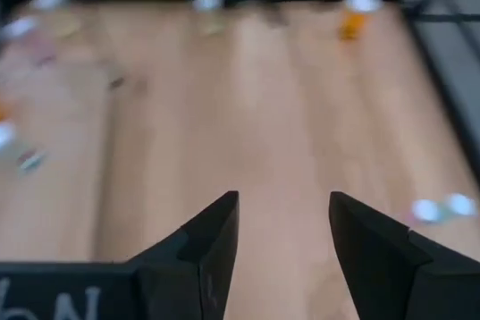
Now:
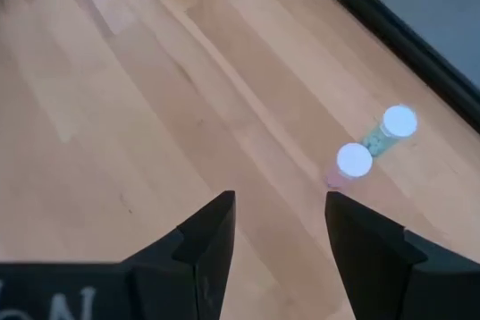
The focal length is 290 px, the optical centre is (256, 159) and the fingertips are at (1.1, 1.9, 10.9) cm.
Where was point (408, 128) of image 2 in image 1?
[463, 209]
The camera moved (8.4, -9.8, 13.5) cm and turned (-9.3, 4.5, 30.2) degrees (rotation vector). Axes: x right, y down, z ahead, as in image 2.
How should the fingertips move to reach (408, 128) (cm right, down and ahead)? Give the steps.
Same point in image 1: (463, 209)
Lens distortion: small
With the camera's turn undone = (463, 209) rotated by (9.3, -4.5, -30.2) degrees = (419, 62)
Shift in y = 62 - 128 = -66 px
Pixels from centre = 62 - 159 = -97 px
Depth = (focal length * move down - pixels from centre * move ahead) / shift = (290 * (-9.8) - (-97) * 13.5) / (-66) = (-2842 - (-1309.5)) / (-66) = -1532.5 / (-66) = 23.2 cm
Right of the camera = (x - centre x) * depth / focal length = (408 - 256) * 23.2 / 290 = 12.2 cm
Down from the camera = (y - centre y) * depth / focal length = (128 - 159) * 23.2 / 290 = -2.5 cm
Offset = (right, down, depth) - fingertips = (12.2, -2.5, 23.2) - (1.1, 1.9, 10.9) = (11.1, -4.4, 12.3) cm
Would closing now pinch that exact spot? no
